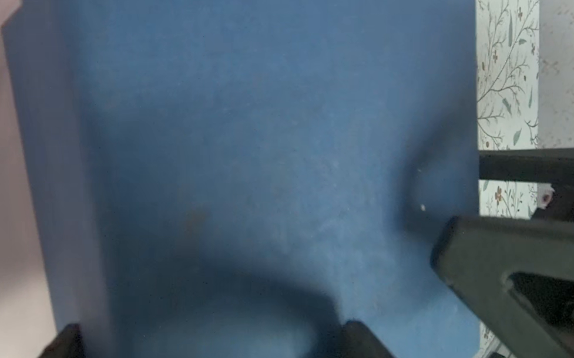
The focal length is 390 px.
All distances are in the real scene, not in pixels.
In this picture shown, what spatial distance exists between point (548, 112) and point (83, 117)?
65.7 cm

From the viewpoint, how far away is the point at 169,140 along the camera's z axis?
63 millimetres

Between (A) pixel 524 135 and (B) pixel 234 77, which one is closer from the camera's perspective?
(B) pixel 234 77

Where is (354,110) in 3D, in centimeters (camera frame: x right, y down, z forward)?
(1.5, -1.6, 9.8)

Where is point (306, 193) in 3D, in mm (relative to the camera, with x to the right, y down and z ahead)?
(3, 3, 90)

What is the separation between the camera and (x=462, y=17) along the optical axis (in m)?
0.131

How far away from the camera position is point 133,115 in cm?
5.7

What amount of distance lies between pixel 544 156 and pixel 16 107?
0.602ft

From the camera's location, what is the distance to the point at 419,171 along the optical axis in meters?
0.124

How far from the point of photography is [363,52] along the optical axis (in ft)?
0.321

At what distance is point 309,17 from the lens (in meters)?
0.083

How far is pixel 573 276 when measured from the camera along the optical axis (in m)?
0.106

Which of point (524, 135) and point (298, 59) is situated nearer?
point (298, 59)

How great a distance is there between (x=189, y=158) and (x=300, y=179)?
0.029 m

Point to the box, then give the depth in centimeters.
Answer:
[238, 135], 7.3 centimeters

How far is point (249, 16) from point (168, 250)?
0.138ft

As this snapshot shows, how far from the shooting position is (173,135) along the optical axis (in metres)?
0.063

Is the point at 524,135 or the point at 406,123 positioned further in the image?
the point at 524,135
